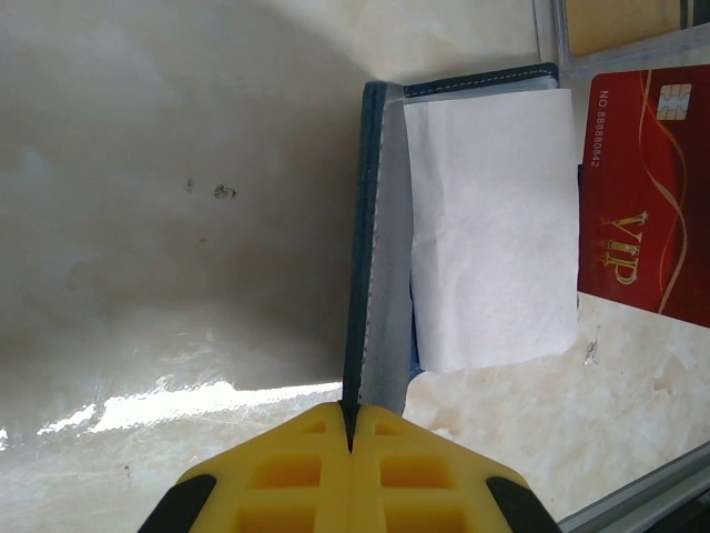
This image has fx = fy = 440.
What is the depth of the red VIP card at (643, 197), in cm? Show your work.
Real size: about 8.3 cm
Edges: (643, 70), (643, 309)
Size in pixels = 309 - 70 = 239 px
Depth = focal length * real size / size in pixels = 440 * 8.3 / 239 = 15.3 cm
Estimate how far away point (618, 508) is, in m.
0.294
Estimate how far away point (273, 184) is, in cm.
12.9
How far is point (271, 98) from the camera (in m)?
0.124
